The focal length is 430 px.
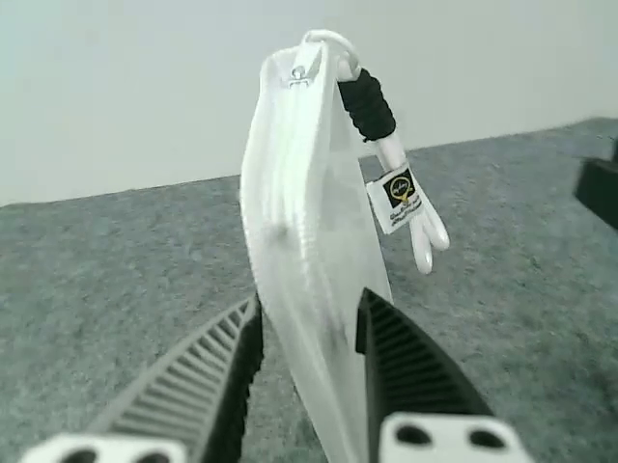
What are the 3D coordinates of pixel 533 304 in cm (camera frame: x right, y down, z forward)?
(18.2, 5.7, 35.5)

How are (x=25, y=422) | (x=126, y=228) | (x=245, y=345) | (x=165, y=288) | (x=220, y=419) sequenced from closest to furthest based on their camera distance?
(x=220, y=419), (x=245, y=345), (x=25, y=422), (x=165, y=288), (x=126, y=228)

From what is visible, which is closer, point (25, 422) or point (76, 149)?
point (25, 422)

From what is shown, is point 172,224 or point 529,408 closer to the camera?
point 529,408

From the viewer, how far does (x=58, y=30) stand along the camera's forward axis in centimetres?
35.9

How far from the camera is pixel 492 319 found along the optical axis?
34.0cm

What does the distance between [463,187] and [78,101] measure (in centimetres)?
40.3

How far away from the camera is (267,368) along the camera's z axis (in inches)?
11.61

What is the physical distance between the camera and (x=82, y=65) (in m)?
0.38

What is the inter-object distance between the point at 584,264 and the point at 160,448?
42.5 cm

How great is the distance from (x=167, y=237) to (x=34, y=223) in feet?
0.43

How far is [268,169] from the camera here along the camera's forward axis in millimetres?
140

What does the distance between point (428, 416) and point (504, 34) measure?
22.04 inches

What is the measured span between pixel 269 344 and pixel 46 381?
0.15m

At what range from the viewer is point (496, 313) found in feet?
1.13

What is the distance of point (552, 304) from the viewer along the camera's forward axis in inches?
14.01

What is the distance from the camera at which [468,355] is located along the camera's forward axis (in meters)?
0.31

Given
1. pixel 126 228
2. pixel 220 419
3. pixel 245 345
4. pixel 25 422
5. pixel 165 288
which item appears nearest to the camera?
pixel 220 419

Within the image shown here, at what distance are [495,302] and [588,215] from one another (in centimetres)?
19.1

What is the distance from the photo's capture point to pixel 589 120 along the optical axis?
65.1 centimetres

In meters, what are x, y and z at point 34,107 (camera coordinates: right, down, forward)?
(-0.242, -0.112, 0.386)

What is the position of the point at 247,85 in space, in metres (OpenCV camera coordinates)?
(-0.062, -0.152, 0.446)
